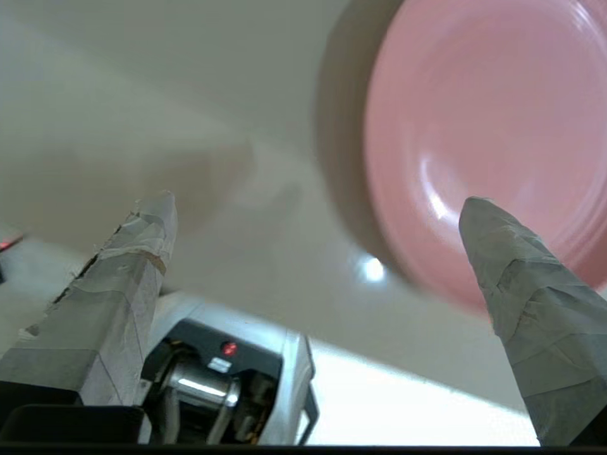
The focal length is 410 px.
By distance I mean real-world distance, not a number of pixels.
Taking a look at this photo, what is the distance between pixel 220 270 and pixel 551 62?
21.9cm

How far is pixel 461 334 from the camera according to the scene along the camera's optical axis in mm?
249

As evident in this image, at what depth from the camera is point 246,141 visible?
0.639 ft

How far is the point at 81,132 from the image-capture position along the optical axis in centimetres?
17.3

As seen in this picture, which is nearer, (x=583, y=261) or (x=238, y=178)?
(x=238, y=178)

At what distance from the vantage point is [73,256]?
0.583 ft

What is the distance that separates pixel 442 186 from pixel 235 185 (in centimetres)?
11.5

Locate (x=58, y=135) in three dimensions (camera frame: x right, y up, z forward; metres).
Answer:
(-0.104, 0.039, 0.170)

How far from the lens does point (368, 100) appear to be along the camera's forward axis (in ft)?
0.627

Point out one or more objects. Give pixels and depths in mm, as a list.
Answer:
- plate [520,127]: 241 mm

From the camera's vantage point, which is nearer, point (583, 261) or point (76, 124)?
point (76, 124)

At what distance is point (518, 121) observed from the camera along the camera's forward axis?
0.240 m

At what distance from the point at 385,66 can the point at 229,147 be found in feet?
0.266

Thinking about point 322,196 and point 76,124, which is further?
point 322,196

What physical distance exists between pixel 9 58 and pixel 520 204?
0.269 meters

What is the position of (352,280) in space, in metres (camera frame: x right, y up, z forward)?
(0.026, -0.029, 0.222)

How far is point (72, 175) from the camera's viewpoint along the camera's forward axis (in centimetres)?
17.4

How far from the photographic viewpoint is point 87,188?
17.6 cm
